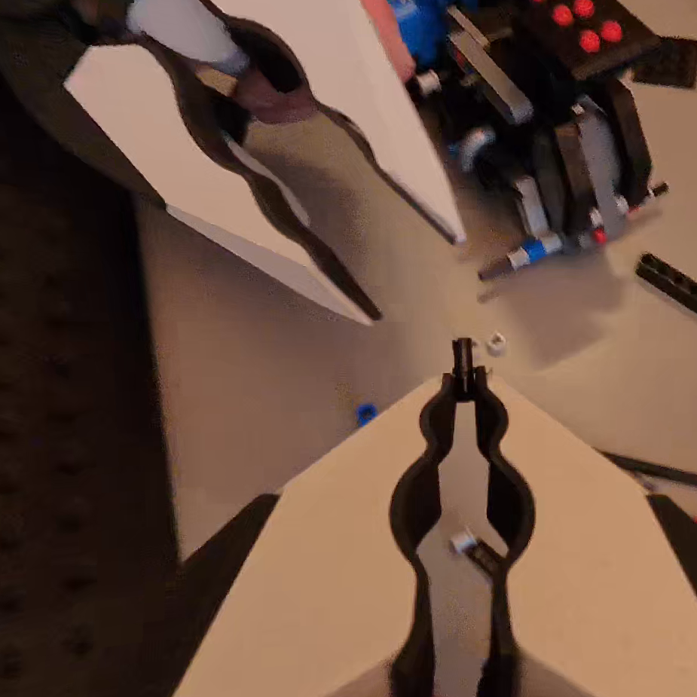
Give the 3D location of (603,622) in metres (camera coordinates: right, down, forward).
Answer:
(0.031, 0.033, 0.066)

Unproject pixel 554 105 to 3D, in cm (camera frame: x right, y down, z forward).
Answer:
(7.6, -8.6, 22.4)

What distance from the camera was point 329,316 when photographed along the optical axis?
27.7 centimetres

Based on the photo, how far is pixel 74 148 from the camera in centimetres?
19.7

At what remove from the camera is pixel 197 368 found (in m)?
0.28

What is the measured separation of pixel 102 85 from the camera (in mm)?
192

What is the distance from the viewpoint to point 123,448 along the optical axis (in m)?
0.25

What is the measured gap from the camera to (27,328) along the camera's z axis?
28.0cm

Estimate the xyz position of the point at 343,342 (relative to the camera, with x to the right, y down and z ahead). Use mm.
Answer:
(0, -1, 269)

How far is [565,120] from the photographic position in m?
0.22

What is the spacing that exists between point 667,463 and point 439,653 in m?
0.11

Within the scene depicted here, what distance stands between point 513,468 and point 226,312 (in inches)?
8.34

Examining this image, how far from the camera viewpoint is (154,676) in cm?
6.8

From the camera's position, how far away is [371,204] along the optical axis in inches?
11.93
